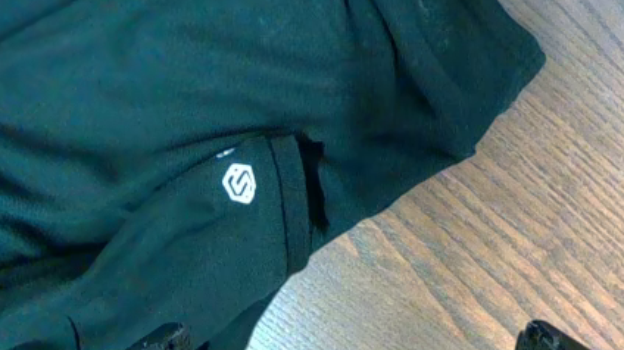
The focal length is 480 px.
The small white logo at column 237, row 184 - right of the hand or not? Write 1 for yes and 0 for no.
0
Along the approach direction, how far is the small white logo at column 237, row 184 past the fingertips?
Estimated 135mm.
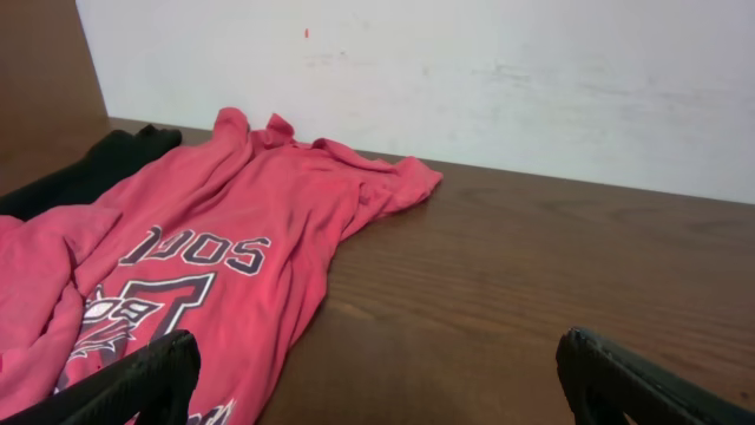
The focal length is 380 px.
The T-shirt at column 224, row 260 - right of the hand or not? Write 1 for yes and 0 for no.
0
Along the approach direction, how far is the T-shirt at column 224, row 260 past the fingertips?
Estimated 194mm.
